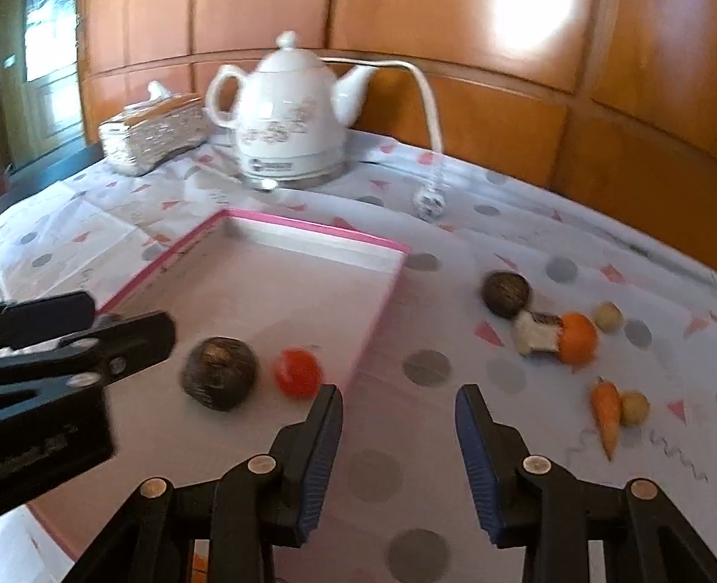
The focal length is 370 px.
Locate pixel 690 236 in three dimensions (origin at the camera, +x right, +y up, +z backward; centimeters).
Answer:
(43.0, 7.5, -33.5)

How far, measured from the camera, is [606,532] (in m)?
0.06

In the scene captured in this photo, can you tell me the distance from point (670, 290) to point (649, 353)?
0.13m

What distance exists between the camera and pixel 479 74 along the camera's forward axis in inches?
15.86

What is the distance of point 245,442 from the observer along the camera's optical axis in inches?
7.42

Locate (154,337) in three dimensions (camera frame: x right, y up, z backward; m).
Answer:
(-0.073, -0.016, -0.117)

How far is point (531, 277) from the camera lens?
31.8cm

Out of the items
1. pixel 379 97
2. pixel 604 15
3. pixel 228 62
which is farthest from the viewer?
pixel 228 62

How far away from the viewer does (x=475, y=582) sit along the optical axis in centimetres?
13.1

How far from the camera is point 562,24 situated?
0.30 meters

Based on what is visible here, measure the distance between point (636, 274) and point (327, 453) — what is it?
40.9 centimetres

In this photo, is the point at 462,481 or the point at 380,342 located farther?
the point at 380,342

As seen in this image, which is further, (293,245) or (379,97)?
(379,97)

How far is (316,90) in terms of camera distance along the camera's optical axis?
1.267 feet

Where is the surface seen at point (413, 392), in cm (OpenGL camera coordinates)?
(3.3, -6.3, -22.1)

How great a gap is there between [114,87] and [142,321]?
1.22 meters

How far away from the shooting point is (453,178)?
17.98 inches

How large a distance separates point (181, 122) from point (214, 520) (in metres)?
0.64

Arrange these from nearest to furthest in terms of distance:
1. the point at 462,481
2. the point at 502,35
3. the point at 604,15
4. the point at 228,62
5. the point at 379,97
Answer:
the point at 462,481 → the point at 604,15 → the point at 502,35 → the point at 379,97 → the point at 228,62

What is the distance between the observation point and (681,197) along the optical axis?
1.059 feet

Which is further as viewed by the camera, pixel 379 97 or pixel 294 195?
pixel 379 97

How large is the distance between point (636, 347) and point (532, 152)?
28.3 cm

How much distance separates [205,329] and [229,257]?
0.295 ft
